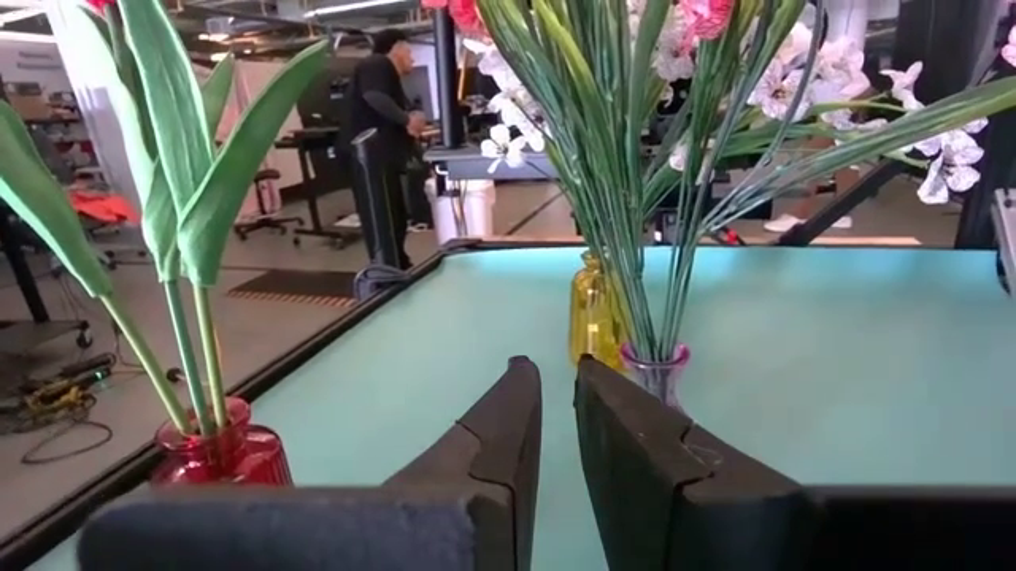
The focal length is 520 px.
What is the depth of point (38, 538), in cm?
32.3
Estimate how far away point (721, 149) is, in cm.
22.9
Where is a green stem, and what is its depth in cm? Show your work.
Pixel: (118, 314)
Edge pixels: (109, 296), (189, 432)
Size in pixels = sqrt((189 - 109)^2 + (432 - 296)^2) = 158 px
Real size: about 6.1 cm
Distance = focal length * real size / size in pixels = 520 * 6.1 / 158 = 20.1 cm
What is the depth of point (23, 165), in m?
0.166
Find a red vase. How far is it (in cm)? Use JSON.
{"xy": [238, 457], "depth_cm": 21.9}
